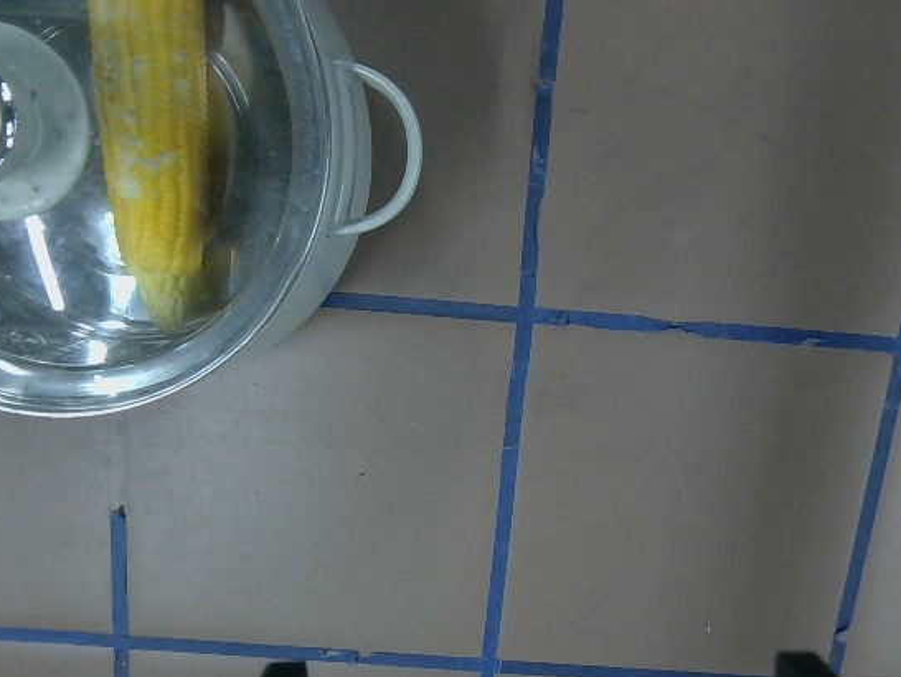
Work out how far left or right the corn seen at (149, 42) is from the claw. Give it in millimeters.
159 mm to the left
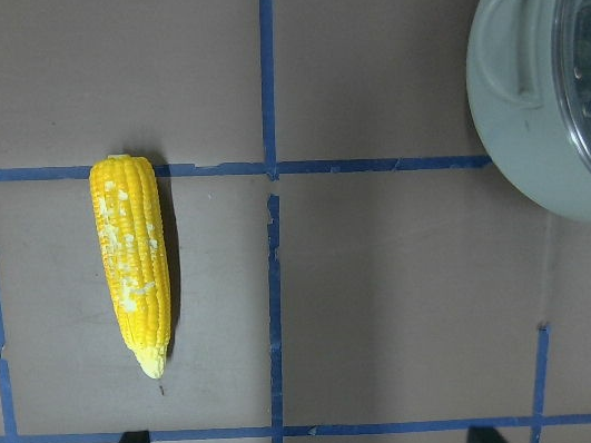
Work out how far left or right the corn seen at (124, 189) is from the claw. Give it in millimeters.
117 mm to the left
